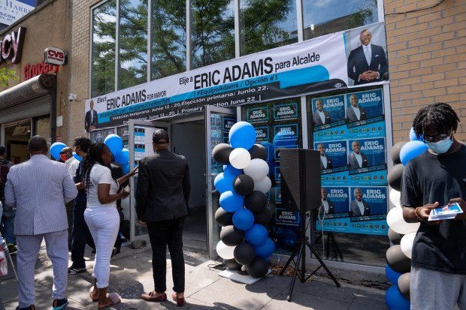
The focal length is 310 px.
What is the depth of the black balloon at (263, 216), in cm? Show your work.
Edge pixels: (266, 207), (266, 226)
Real size ≈ 24.1 cm
Apparent size = 226 - 207 = 19 px
Depth = focal length * real size / apparent size = 310 * 24.1 / 19 = 393.2 cm
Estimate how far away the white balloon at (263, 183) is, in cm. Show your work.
Edge pixels: (254, 184), (271, 184)
Real size ≈ 23.3 cm
Apparent size = 271 - 254 = 17 px
Depth = focal length * real size / apparent size = 310 * 23.3 / 17 = 424.9 cm
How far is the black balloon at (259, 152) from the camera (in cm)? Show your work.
Edge pixels: (248, 151), (267, 151)
Real size ≈ 24.8 cm
Apparent size = 267 - 248 = 19 px
Depth = focal length * real size / apparent size = 310 * 24.8 / 19 = 404.6 cm
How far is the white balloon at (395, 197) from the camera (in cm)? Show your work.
Edge pixels: (395, 189), (394, 206)
Real size ≈ 16.1 cm
Apparent size = sqrt((395 - 394)^2 + (206 - 189)^2) = 17 px
Depth = focal length * real size / apparent size = 310 * 16.1 / 17 = 293.6 cm
